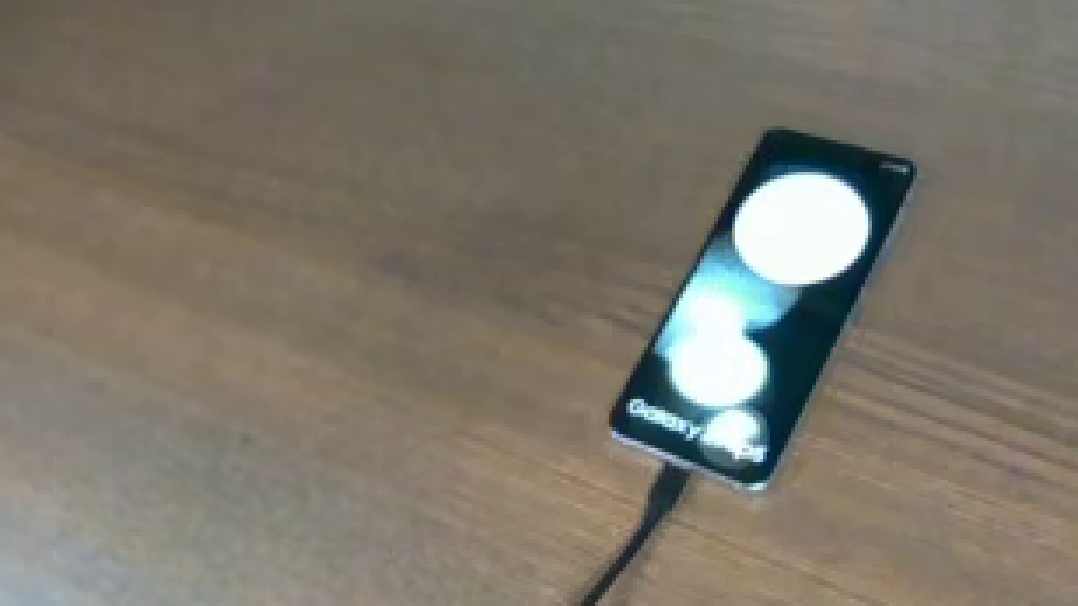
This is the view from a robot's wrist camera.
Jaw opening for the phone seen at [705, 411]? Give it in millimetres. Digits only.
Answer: 69
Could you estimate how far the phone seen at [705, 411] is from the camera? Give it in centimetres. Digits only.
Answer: 46.3
